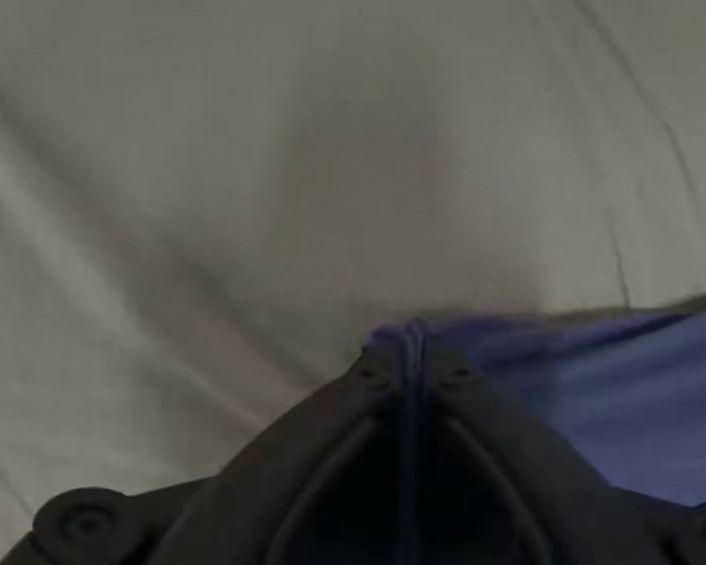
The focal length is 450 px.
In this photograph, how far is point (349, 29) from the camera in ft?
0.474

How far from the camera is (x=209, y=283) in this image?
0.125m

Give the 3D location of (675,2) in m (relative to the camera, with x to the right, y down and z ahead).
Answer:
(0.150, -0.122, 0.144)

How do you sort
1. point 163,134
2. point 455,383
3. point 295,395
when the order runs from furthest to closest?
point 163,134, point 295,395, point 455,383

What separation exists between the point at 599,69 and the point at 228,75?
13.6cm

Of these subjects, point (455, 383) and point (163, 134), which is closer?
point (455, 383)

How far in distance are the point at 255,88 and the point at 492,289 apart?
99mm

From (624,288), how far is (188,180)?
136 millimetres

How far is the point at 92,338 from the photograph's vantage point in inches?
4.82

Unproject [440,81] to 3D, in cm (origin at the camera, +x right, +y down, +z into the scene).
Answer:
(2.8, -6.6, 13.7)

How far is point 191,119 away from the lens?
0.138 metres

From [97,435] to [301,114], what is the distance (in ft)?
0.379

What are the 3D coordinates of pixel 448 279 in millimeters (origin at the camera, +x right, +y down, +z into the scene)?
(26, 0, 122)

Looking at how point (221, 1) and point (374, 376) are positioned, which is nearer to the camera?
point (374, 376)

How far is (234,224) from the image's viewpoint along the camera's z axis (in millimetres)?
129

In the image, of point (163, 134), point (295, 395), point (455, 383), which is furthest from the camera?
point (163, 134)

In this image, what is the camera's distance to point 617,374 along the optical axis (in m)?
0.133

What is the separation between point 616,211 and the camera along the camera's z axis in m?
0.123

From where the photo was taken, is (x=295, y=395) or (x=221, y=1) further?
(x=221, y=1)

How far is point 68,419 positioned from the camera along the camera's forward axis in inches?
4.61

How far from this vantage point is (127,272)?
12.6 cm

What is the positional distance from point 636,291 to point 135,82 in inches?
7.19

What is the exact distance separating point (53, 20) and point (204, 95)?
10.4 centimetres
